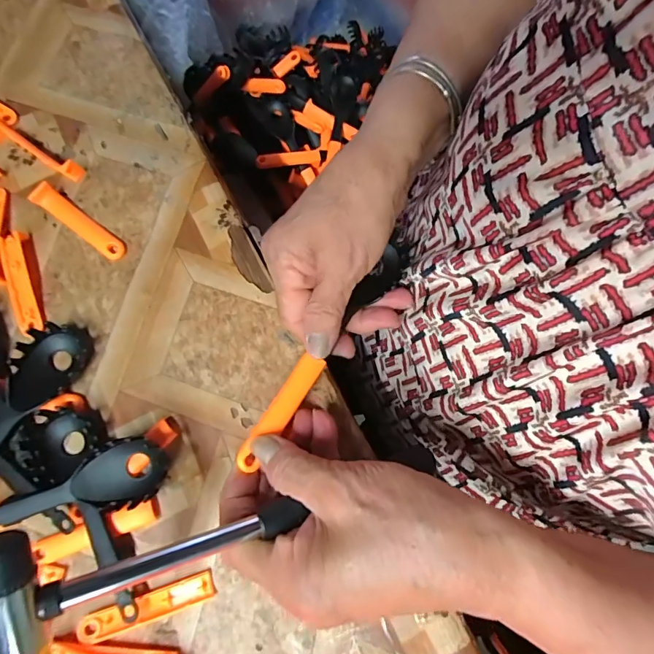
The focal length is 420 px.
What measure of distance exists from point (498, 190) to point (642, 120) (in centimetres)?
5.5

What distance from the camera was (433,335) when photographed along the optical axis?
25.9 cm

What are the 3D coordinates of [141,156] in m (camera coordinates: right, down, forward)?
(-0.139, -0.128, 0.315)

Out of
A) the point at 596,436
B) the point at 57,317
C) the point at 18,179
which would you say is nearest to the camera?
the point at 596,436

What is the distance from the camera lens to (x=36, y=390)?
0.262 meters

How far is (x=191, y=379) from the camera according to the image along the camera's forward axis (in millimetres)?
271

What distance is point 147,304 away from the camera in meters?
0.284

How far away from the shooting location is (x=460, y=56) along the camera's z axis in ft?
0.831

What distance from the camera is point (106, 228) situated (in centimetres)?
29.9

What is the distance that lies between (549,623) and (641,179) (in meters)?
0.170

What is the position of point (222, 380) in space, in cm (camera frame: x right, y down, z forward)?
(-6.7, 3.4, 27.0)

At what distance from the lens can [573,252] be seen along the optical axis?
0.166m

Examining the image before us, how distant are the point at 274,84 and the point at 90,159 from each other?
0.250 metres

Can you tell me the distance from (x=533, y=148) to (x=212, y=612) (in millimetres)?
282

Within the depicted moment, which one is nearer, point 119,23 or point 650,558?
point 650,558

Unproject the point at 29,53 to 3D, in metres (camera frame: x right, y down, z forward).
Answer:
(-0.246, -0.226, 0.349)

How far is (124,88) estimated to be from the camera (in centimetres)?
33.3

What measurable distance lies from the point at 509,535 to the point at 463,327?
10.6 cm

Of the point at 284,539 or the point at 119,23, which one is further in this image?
the point at 119,23

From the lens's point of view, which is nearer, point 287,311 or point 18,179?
point 287,311

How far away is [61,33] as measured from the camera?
35.0 cm

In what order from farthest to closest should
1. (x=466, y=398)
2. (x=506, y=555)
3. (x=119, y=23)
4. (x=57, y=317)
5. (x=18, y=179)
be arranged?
(x=119, y=23)
(x=18, y=179)
(x=57, y=317)
(x=466, y=398)
(x=506, y=555)

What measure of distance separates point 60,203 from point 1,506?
0.658 feet
